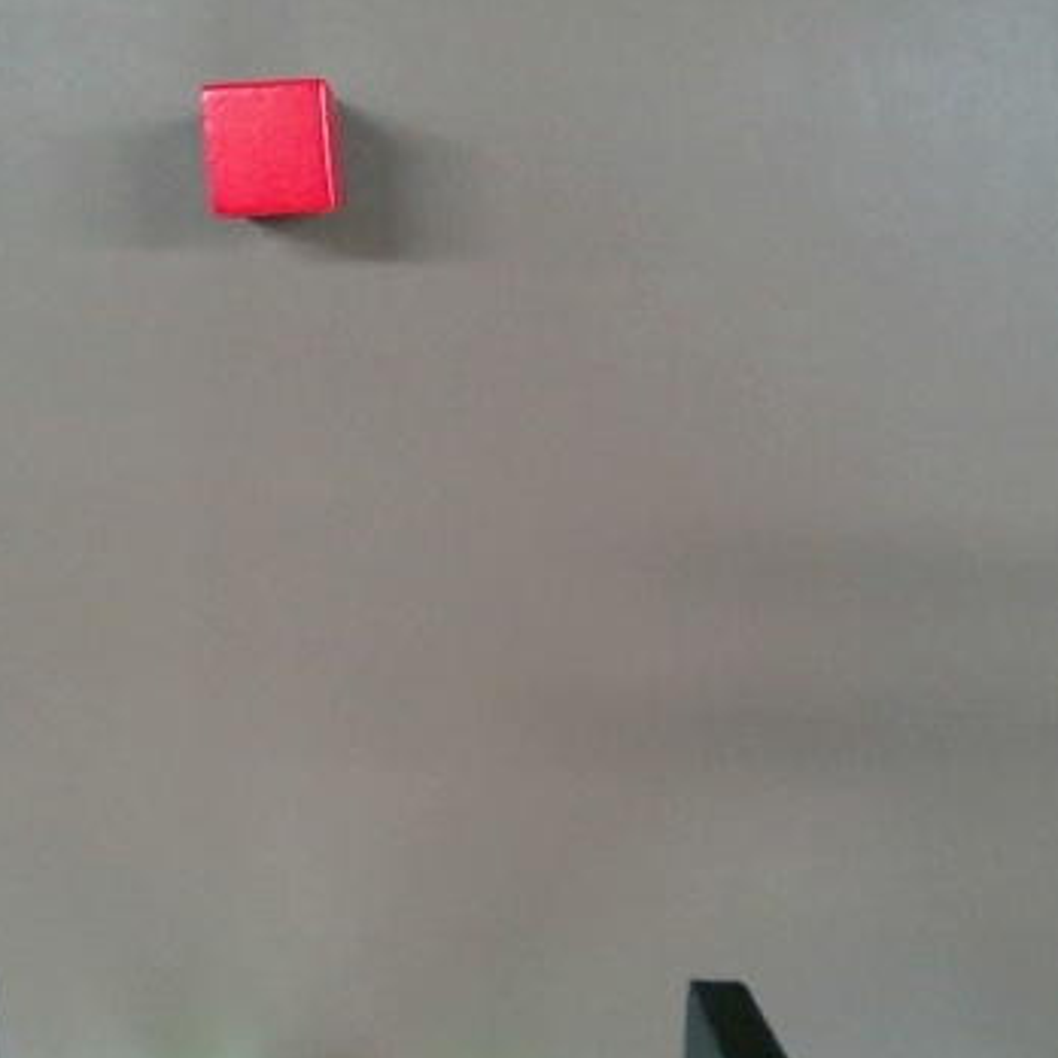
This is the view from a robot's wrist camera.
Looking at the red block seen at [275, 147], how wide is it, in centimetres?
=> ~5.6cm
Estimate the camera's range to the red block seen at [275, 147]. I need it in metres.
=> ~0.484m
